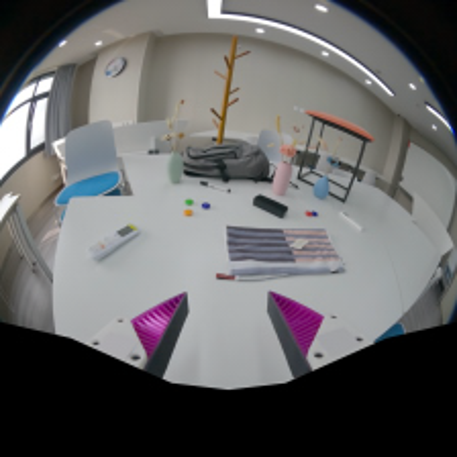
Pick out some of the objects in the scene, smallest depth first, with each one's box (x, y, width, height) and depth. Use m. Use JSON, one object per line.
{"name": "white remote control", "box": [90, 224, 49, 37], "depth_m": 0.425}
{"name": "striped cloth bag", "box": [226, 226, 119, 49], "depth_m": 0.463}
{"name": "green vase", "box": [167, 151, 17, 33], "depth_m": 0.697}
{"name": "pink vase", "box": [273, 161, 19, 35], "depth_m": 0.733}
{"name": "gray backpack", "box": [184, 141, 87, 41], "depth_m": 0.816}
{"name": "blue vase", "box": [314, 175, 14, 25], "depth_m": 0.821}
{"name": "blue and white chair", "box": [257, 131, 25, 32], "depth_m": 1.629}
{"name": "blue and white chair", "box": [361, 169, 16, 17], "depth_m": 2.558}

